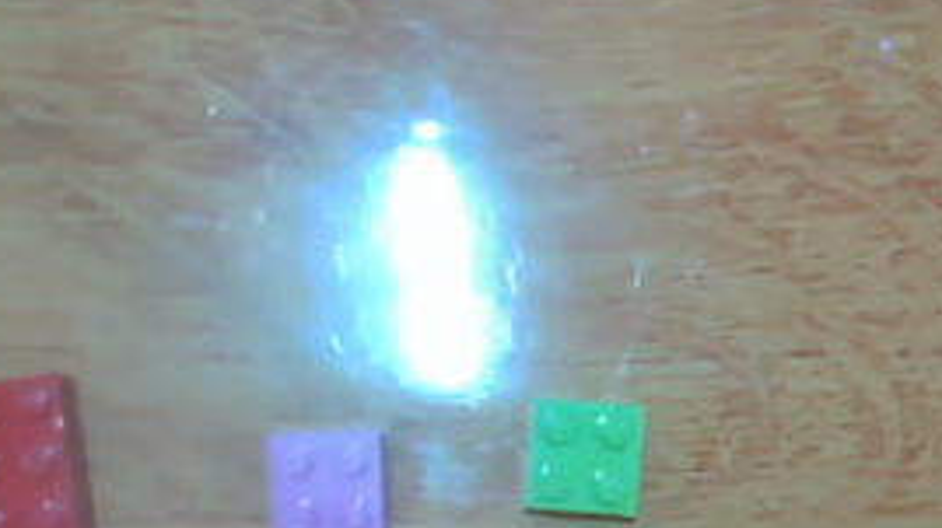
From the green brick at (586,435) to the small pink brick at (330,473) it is 3.7 centimeters.
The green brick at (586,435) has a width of 1.6 centimeters.
